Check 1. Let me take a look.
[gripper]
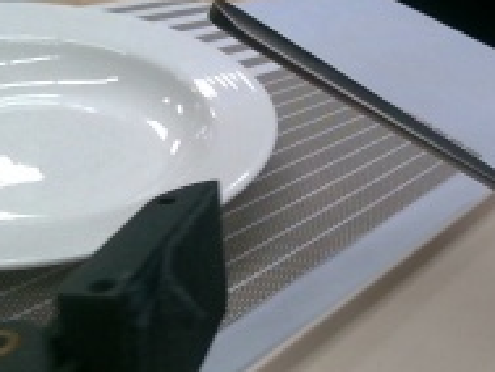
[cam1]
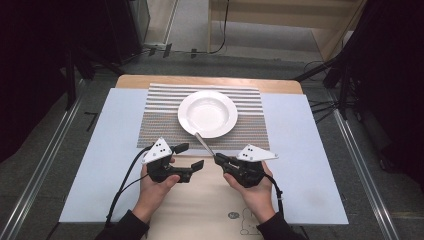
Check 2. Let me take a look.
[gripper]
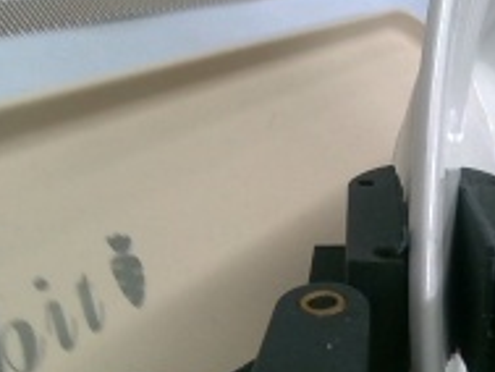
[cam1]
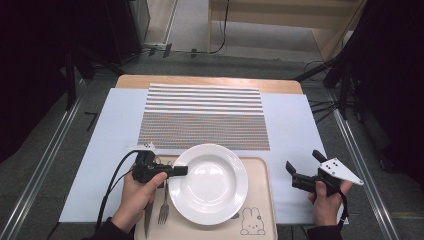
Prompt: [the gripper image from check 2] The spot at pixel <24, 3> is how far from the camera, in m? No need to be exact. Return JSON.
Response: {"answer_m": 0.19}

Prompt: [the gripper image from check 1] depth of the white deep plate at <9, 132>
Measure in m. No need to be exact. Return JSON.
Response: {"answer_m": 0.31}

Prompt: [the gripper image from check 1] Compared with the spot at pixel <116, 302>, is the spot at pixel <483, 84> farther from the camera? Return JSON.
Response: {"answer": true}

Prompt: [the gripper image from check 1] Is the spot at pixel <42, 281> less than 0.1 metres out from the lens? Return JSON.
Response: {"answer": false}

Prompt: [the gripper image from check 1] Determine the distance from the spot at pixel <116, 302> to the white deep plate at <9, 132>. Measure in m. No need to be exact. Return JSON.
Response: {"answer_m": 0.25}

